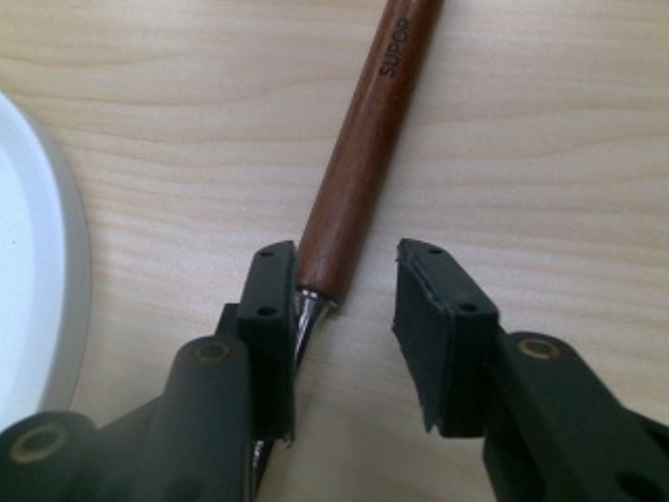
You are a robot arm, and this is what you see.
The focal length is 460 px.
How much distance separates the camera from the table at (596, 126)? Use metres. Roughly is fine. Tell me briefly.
Maybe 0.14m.
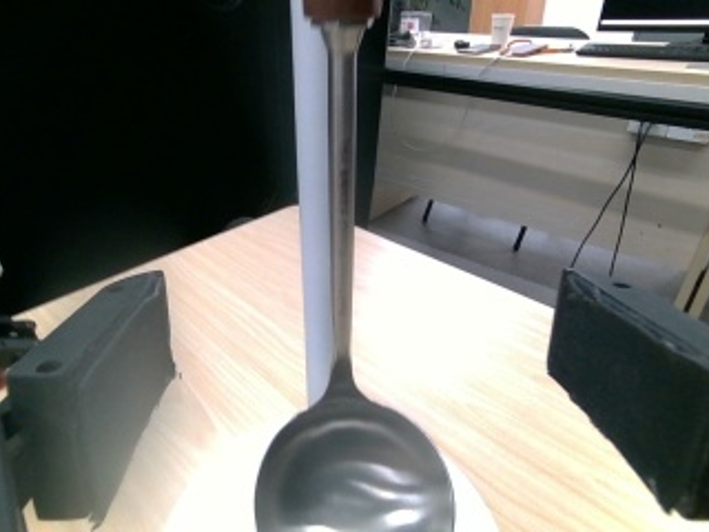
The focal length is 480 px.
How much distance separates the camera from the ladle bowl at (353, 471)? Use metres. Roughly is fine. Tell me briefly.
Maybe 0.17m.
